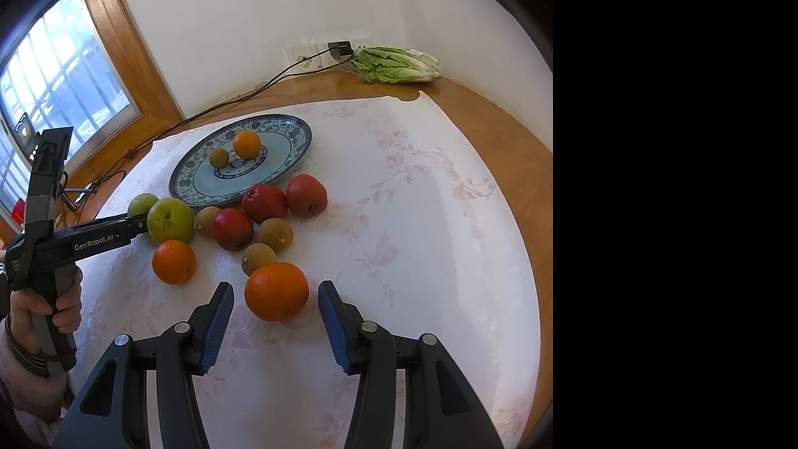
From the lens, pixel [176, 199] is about 17.4 cm away.
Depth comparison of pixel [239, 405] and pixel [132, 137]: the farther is pixel [132, 137].
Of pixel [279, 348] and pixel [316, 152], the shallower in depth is pixel [279, 348].
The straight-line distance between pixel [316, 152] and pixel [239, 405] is 23.4 cm.
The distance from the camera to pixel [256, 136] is 22.0 cm.
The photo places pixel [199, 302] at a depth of 15.0 cm.
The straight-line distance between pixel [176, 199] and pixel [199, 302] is 9.1 cm.
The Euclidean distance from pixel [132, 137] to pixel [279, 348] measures 64.0 cm.
